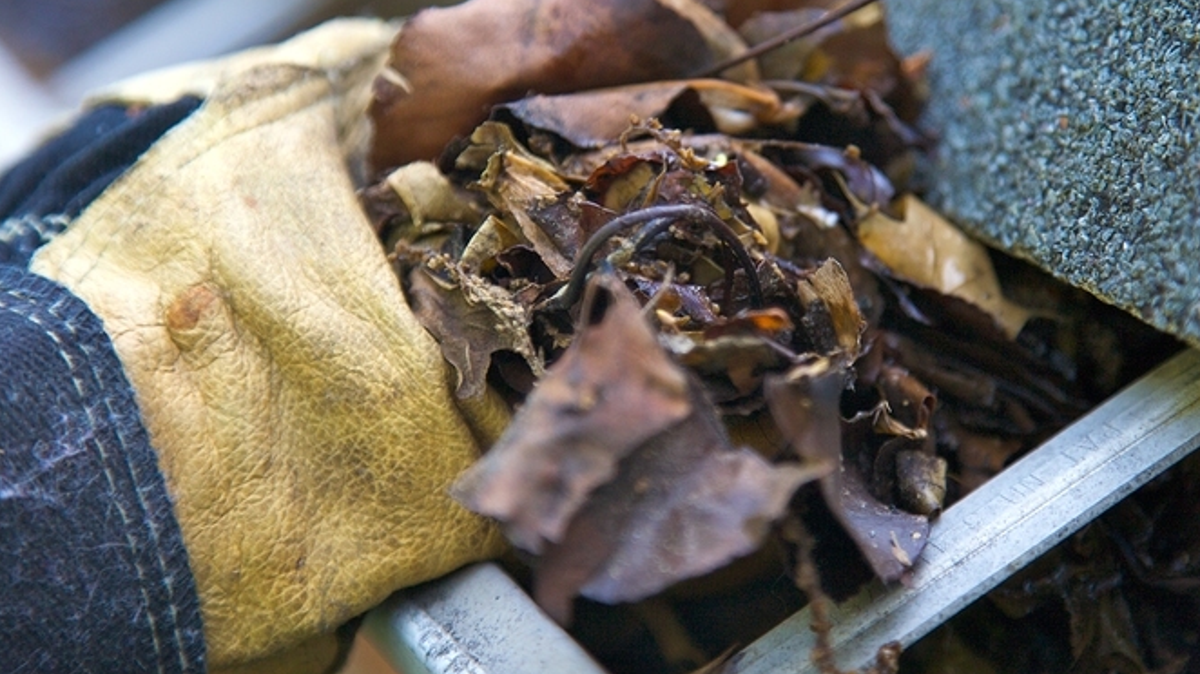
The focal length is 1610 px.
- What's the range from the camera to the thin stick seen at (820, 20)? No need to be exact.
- The thin stick seen at (820, 20) is at a depth of 300 mm.
